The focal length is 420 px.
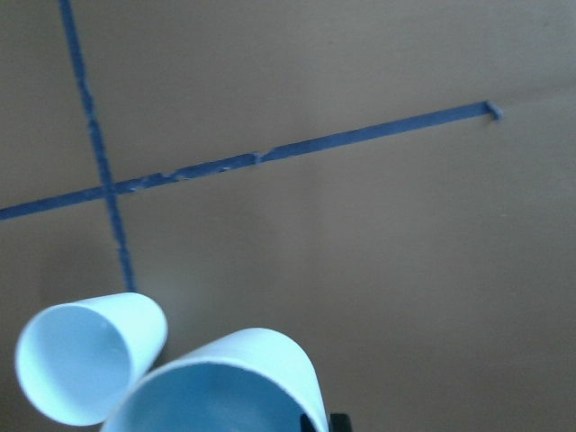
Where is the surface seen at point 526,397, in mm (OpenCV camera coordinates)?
(182, 140, 318)

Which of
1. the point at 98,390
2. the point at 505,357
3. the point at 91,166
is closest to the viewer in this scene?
the point at 98,390

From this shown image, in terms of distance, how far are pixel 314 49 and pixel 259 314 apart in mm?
213

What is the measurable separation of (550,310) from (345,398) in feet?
0.56

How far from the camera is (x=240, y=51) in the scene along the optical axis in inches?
12.88

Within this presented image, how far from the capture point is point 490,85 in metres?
0.31

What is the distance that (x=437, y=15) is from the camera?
0.32 meters

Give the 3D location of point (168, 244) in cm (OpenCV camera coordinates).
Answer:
(-9.7, 2.4, 33.7)

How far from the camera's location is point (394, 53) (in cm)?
31.8

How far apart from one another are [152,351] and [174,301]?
0.05 metres

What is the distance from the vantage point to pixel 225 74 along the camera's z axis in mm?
329

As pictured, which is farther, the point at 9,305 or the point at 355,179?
the point at 9,305

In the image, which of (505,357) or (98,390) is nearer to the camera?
(98,390)

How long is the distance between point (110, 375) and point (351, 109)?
27.2 cm

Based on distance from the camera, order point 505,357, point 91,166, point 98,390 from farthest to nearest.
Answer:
point 91,166 > point 505,357 > point 98,390

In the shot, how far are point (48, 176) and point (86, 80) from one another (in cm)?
8.5

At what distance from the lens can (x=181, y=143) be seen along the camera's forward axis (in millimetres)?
333

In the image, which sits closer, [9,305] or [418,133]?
[418,133]

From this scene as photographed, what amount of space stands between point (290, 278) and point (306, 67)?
0.17m

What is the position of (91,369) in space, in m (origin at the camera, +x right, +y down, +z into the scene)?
(-0.146, 0.114, 0.306)

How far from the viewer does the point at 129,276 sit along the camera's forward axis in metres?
0.34

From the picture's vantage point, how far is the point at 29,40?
0.34 m

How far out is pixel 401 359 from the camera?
1.065ft
